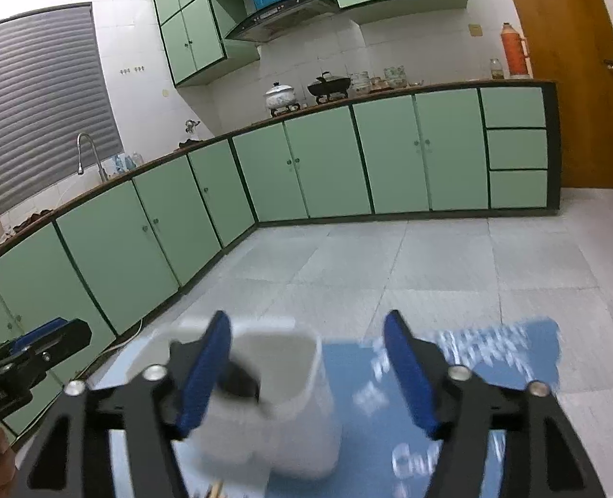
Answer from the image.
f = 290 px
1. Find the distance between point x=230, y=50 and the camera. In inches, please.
70.2
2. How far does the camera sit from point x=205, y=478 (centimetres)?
19.8
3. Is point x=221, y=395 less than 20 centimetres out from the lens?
yes
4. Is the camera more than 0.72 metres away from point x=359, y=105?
yes
